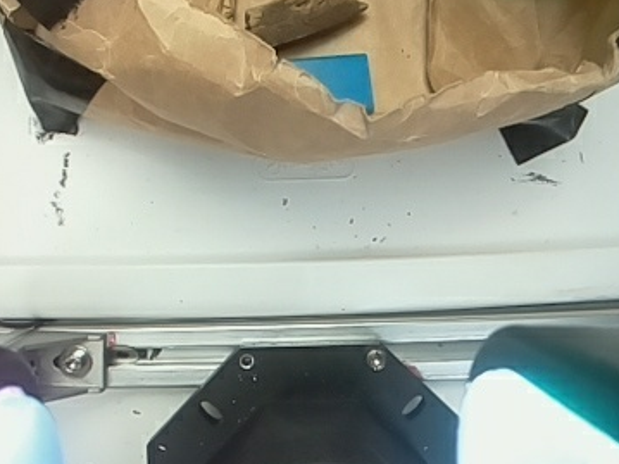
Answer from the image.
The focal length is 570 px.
Input: Find the distance between the spot at pixel (254,95) and the camera.
Output: I'd estimate 6.2 in.
Input: What is the depth value of the spot at pixel (207,323)?
Output: Its depth is about 11.1 in.
Input: Give me the depth of the spot at pixel (599,156).
Output: The camera is 11.7 in from the spot at pixel (599,156).
